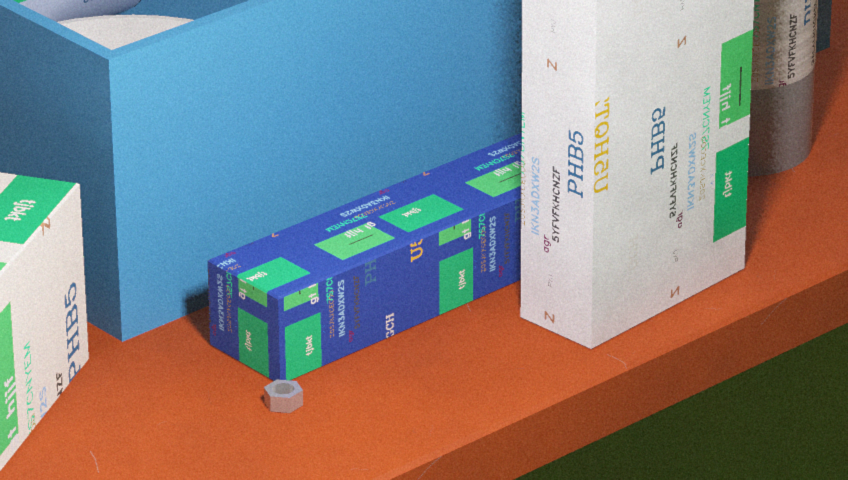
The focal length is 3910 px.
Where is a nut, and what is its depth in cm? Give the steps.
Pixel: (283, 396)
Edge pixels: (264, 396), (302, 396)
Apparent size = 302 - 264 = 38 px
Real size ≈ 1.4 cm
Distance = focal length · real size / apparent size = 3910 · 1.4 / 38 = 144.1 cm
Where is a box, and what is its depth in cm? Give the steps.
Pixel: (371, 266)
Edge pixels: (210, 335), (520, 209)
Apparent size = √((520 - 210)² + (335 - 209)²) = 335 px
Real size ≈ 13.4 cm
Distance = focal length · real size / apparent size = 3910 · 13.4 / 335 = 156.4 cm
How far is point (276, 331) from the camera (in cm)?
146.9
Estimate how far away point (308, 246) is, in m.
1.50
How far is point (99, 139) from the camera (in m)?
1.48
